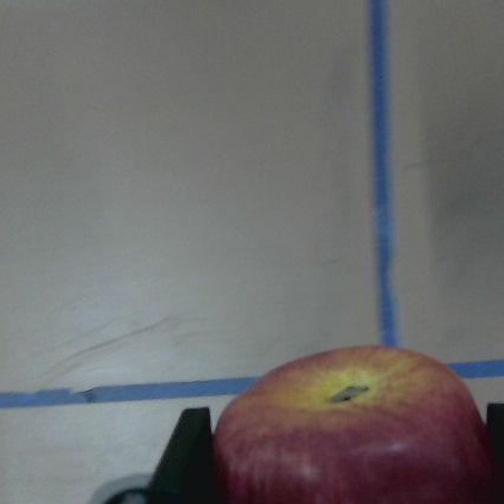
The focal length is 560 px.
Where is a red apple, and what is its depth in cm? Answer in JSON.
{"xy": [357, 429], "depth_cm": 13.0}
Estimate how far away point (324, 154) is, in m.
0.31
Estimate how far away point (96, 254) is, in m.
0.33
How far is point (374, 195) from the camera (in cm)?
31.5
